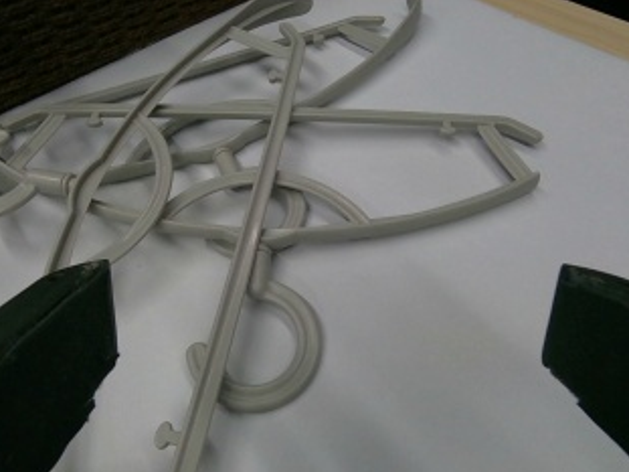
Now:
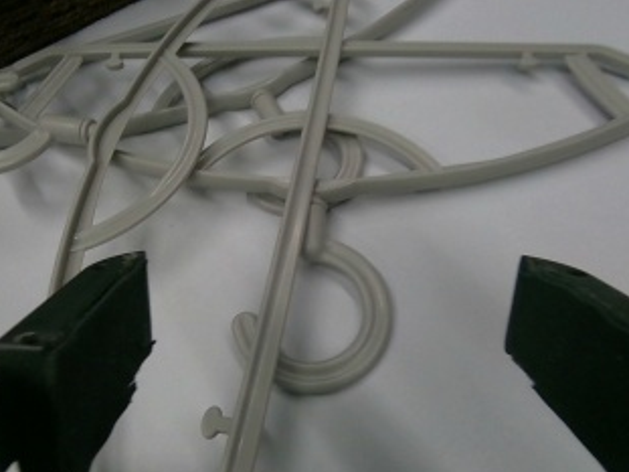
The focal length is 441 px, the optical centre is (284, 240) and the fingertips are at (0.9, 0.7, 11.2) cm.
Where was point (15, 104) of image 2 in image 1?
[4, 156]
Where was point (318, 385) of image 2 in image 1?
[255, 405]
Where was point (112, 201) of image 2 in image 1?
[88, 245]
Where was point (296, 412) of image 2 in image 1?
[235, 427]
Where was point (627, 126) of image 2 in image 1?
[523, 187]
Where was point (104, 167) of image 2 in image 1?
[82, 214]
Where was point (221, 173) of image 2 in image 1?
[183, 222]
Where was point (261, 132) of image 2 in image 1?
[220, 186]
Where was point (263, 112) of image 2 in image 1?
[223, 167]
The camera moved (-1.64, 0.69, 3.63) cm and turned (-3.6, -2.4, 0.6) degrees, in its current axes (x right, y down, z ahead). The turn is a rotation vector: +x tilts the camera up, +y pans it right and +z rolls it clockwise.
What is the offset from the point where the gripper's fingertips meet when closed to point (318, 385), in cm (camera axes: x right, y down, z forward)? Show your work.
Same point in image 1: (255, 405)
Lens distortion: small
Without the rotation = (255, 405) rotated by (3.6, 2.4, -0.6) degrees = (275, 374)
Shift in x = 275 - 318 = -43 px
Pixels from centre = 275 - 284 = -9 px
Depth = (focal length * move right - pixels from centre * move ahead) / shift = (441 * (-1.64) - (-9) * 3.63) / (-43) = (-723.24 - (-32.67)) / (-43) = -690.57 / (-43) = 16.1 cm
Right of the camera = (x - centre x) * depth / focal length = (318 - 284) * 16.1 / 441 = 1.2 cm
Down from the camera = (y - centre y) * depth / focal length = (385 - 240) * 16.1 / 441 = 5.3 cm
From the fingertips = (right, down, depth) - fingertips = (1.2, 5.3, 16.1) - (0.9, 0.7, 11.2) = (0.3, 4.6, 4.9) cm
Would the fingertips close on that exact spot? no
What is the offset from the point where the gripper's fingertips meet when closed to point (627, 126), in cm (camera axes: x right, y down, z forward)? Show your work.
Same point in image 1: (523, 187)
Lens distortion: small
Without the rotation = (523, 187) rotated by (3.6, 2.4, -0.6) degrees = (549, 154)
Shift in x = 549 - 627 = -78 px
Pixels from centre = 549 - 284 = 265 px
Depth = (focal length * move right - pixels from centre * move ahead) / shift = (441 * (-1.64) - 265 * 3.63) / (-78) = (-723.24 - 961.95) / (-78) = -1685.19 / (-78) = 21.6 cm
Right of the camera ≈ 17.0 cm
Down from the camera ≈ -5.6 cm
From the fingertips = (right, down, depth) - fingertips = (17.0, -5.6, 21.6) - (0.9, 0.7, 11.2) = (16.1, -6.3, 10.4) cm
Would the fingertips close on that exact spot? no
